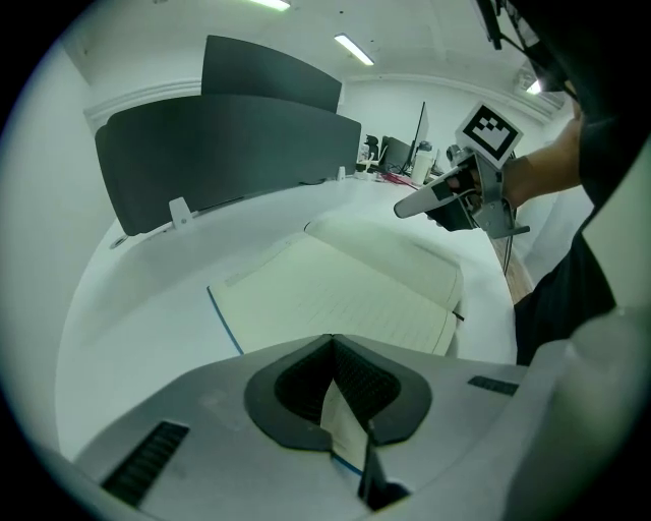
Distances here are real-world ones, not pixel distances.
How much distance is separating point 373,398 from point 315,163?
0.587 m

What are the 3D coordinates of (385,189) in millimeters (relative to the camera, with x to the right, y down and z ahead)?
(227, -275, 560)

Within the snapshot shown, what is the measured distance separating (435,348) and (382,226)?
0.234 metres

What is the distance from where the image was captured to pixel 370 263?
0.207m

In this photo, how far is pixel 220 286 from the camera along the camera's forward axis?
0.152m

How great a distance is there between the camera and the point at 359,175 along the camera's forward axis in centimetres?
68.1

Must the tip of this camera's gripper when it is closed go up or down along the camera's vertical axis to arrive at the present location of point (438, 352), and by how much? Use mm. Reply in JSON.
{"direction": "down", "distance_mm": 32}

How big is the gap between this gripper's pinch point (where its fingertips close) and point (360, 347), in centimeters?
2.8

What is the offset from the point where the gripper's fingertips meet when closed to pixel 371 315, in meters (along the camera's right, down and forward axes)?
(0.034, 0.001, 0.029)

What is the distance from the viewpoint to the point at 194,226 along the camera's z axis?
25.6cm

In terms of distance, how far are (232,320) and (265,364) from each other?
0.082m

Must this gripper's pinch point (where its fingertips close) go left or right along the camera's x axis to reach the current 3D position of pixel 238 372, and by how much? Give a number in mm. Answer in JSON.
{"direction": "left", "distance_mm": 50}

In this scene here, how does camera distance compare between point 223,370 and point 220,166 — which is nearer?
point 223,370

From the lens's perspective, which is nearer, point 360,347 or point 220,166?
point 360,347

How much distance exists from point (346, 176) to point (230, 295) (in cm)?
69.1

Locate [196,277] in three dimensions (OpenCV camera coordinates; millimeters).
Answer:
(-165, 23, 159)

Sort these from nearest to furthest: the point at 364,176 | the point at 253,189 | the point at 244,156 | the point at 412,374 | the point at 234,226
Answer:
1. the point at 412,374
2. the point at 234,226
3. the point at 244,156
4. the point at 253,189
5. the point at 364,176

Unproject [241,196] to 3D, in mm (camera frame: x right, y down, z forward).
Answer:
(-245, -177, 387)

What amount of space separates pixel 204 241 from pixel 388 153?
3.592 feet

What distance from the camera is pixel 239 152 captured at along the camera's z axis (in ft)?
0.931

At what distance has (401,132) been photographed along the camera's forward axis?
284.2 centimetres

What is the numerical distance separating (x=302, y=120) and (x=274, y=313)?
19.74 inches

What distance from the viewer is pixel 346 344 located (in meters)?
0.090

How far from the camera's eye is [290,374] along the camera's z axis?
0.063 meters

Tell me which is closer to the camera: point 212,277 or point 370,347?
point 370,347

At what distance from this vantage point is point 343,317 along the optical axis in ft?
0.444

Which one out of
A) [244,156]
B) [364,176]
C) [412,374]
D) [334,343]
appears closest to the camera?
[412,374]
